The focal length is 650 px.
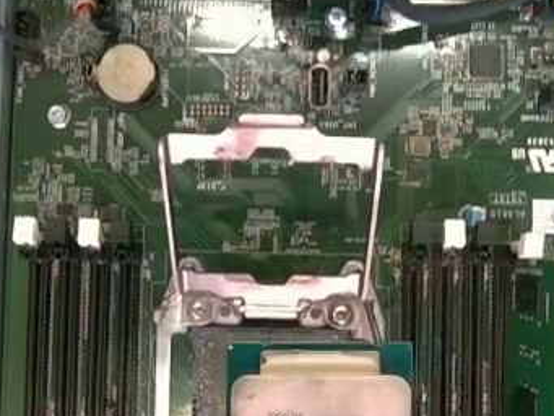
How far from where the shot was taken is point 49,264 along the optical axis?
0.702 feet

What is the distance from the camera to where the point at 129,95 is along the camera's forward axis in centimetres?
21.6

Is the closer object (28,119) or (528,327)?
(528,327)

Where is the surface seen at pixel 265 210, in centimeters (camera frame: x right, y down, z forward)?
(-0.4, 0.1, 21.9)

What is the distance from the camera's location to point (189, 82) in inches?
8.74

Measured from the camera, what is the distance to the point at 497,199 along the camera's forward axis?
21.8 cm

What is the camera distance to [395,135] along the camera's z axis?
0.220 meters

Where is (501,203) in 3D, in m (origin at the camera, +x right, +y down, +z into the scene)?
(0.076, -0.001, 0.218)

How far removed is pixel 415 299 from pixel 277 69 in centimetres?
9.1

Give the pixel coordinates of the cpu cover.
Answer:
(327, 148)

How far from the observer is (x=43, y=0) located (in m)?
0.224

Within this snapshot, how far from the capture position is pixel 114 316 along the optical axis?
217 mm

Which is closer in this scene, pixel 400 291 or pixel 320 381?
pixel 320 381

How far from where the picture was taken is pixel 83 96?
0.729 ft

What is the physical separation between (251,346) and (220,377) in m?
0.058

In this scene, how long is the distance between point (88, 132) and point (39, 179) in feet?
0.076

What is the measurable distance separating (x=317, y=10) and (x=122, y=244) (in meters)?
0.103

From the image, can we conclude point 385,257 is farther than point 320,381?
Yes
